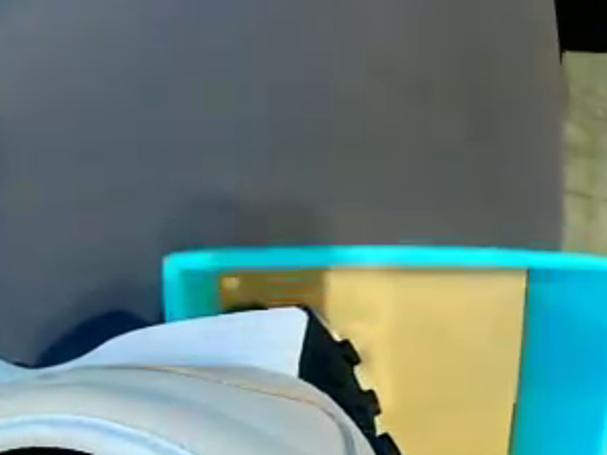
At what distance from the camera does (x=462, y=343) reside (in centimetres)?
36.5

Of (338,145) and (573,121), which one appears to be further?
(573,121)

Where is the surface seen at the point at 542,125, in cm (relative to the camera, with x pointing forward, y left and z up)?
(38.2, -23.3, 11.5)

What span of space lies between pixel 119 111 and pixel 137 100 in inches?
0.75

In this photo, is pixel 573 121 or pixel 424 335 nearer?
pixel 424 335

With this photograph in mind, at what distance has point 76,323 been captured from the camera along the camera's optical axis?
0.353m

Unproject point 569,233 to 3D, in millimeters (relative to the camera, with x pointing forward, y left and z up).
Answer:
(1193, -837, 13)

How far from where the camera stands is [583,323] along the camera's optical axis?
0.279 m

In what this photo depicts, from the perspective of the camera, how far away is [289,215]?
0.366 m

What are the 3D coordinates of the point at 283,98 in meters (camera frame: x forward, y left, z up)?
(0.369, 0.021, 0.114)

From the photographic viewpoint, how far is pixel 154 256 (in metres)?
0.359

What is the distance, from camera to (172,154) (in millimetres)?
363

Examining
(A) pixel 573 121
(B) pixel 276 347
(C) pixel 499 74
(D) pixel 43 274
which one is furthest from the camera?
(A) pixel 573 121

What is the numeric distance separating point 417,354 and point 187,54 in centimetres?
34.7

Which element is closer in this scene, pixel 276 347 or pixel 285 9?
pixel 276 347

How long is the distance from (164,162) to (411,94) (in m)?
0.225

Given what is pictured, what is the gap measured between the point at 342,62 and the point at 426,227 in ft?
0.558

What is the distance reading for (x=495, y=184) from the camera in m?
0.377

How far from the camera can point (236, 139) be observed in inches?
14.40

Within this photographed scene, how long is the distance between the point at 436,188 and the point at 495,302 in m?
0.121

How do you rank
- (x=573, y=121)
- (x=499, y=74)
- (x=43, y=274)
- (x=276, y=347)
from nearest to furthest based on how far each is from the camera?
(x=276, y=347) < (x=43, y=274) < (x=499, y=74) < (x=573, y=121)

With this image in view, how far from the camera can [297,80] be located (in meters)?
0.370

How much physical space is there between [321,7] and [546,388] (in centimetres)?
41.1
